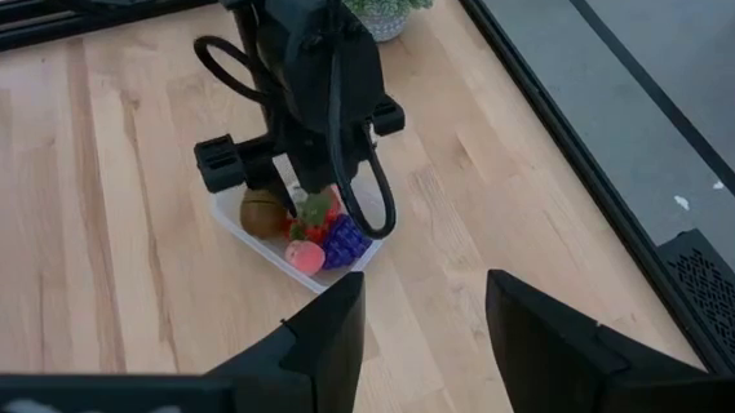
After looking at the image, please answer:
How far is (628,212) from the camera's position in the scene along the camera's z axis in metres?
0.460

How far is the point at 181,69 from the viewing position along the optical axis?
1.901ft

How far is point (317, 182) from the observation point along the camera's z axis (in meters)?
0.323

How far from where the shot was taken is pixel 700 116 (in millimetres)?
1611

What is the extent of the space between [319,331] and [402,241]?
1.305ft

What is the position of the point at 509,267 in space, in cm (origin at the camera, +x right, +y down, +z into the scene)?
(15.6, 6.7, 45.1)

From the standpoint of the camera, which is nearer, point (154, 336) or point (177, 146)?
point (154, 336)

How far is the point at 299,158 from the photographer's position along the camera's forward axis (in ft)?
1.057

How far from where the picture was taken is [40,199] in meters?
0.491

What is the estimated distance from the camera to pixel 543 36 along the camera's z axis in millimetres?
1806

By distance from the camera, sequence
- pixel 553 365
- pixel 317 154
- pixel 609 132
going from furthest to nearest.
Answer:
pixel 609 132 → pixel 317 154 → pixel 553 365

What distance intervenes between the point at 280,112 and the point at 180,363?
26.8cm

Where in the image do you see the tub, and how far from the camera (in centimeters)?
(308,245), 41.4 centimeters

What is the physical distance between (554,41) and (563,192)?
158.3cm

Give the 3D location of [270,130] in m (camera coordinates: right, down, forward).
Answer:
(-0.080, -0.062, 0.351)

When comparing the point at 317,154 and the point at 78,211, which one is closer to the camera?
the point at 317,154

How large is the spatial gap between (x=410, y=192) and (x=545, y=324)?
424 millimetres

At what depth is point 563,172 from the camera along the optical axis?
505mm
